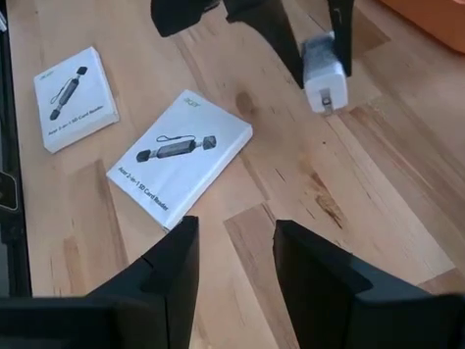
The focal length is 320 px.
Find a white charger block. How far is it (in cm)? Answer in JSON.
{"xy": [325, 74], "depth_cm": 21.5}
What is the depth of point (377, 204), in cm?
24.3
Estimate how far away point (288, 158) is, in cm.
27.8
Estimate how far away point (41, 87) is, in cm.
37.9
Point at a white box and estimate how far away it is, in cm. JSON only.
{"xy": [74, 95], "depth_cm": 35.8}
